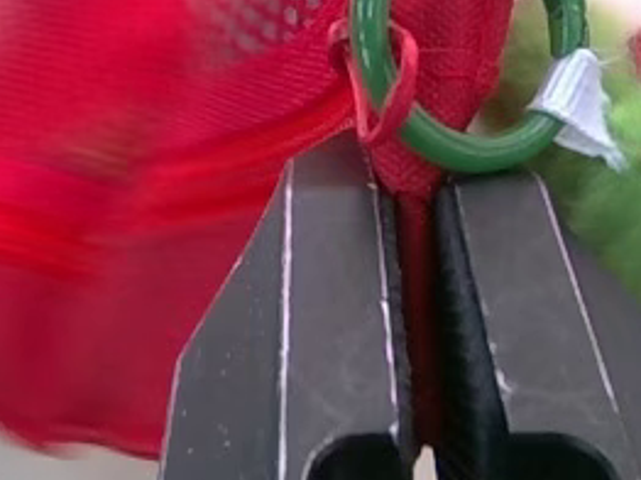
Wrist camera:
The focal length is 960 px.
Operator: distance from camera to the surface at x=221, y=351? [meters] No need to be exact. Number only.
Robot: 0.07
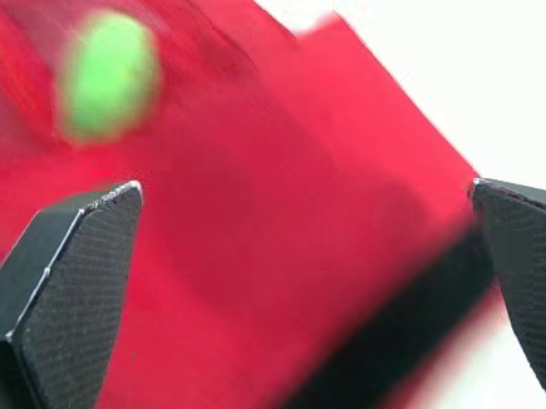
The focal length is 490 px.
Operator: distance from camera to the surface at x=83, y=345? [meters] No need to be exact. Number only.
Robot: 0.07
